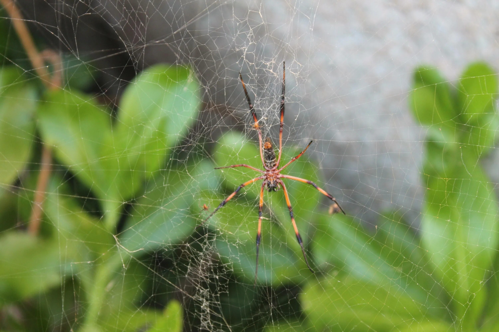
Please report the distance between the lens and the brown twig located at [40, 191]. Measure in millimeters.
202 millimeters
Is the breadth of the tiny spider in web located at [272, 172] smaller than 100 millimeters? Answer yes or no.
Yes
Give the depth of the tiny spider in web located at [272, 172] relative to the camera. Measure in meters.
0.207 meters
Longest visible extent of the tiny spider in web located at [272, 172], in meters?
0.112 meters
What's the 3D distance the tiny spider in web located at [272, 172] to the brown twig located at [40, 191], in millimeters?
117 millimeters
